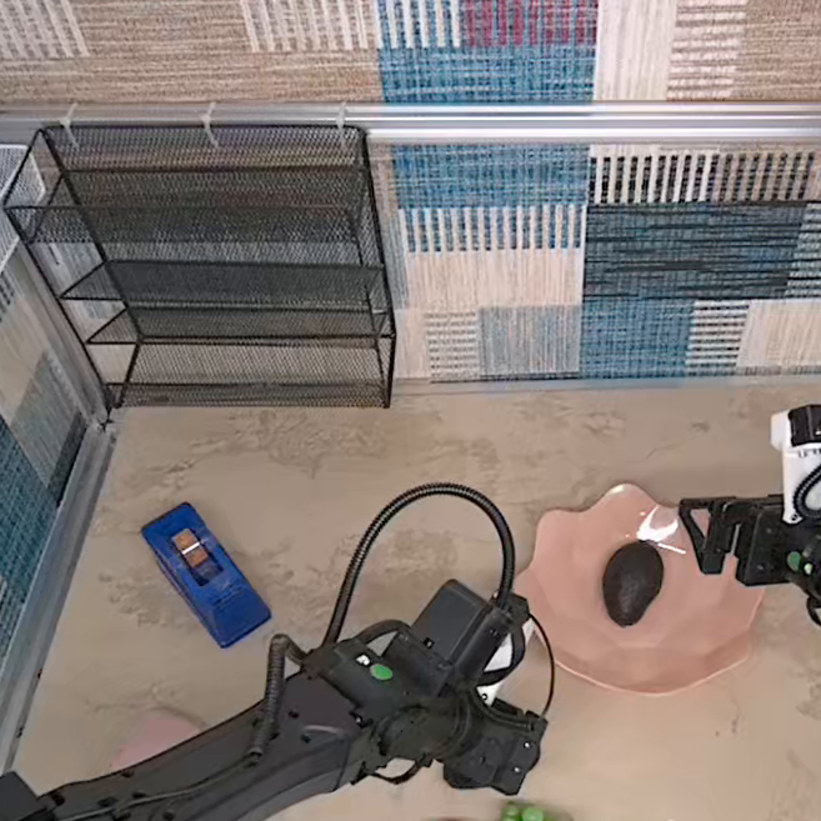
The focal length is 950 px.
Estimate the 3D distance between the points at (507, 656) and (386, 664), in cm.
10.3
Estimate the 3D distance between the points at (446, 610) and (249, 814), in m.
0.199
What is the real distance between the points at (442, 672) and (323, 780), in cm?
11.5
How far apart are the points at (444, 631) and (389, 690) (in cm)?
7.2
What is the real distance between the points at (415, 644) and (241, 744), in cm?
16.7
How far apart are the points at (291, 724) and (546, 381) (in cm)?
78.6
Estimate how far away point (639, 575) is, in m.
0.982
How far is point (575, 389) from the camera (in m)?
1.273
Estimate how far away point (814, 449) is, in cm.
74.1
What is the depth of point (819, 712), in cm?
95.5
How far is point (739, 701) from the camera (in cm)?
95.5
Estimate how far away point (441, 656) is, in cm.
65.7
